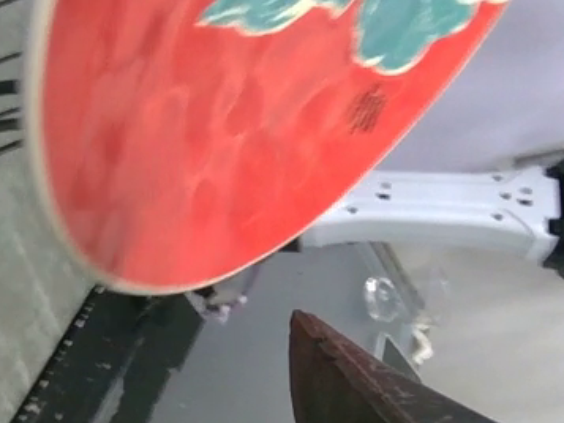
Question: camera to the spot at x=166, y=14 distance pls
A. 13.5 cm
B. 8.1 cm
Answer: A.

Question: camera to the spot at x=441, y=13 distance pls
A. 25.1 cm
B. 47.4 cm
C. 89.7 cm
D. 169.6 cm
Answer: A.

Question: camera to the spot at x=406, y=207 distance pls
A. 83.4 cm
B. 38.4 cm
C. 122.9 cm
D. 56.6 cm
Answer: D.

Question: camera to the spot at x=349, y=303 distance pls
A. 57.6 cm
B. 95.3 cm
Answer: B.

Question: camera to the spot at x=179, y=145 distance pls
A. 16.6 cm
B. 10.6 cm
C. 6.8 cm
D. 26.0 cm
Answer: A.

Question: camera to the spot at x=313, y=63 distance pls
A. 14.8 cm
B. 21.1 cm
Answer: B.

Question: Please report the distance between the lens and the spot at x=345, y=3.
A. 20.6 cm
B. 32.7 cm
Answer: A.

Question: dist the spot at x=441, y=13 to the spot at x=406, y=207?
A. 58.9 cm
B. 32.5 cm
C. 106.8 cm
Answer: B.

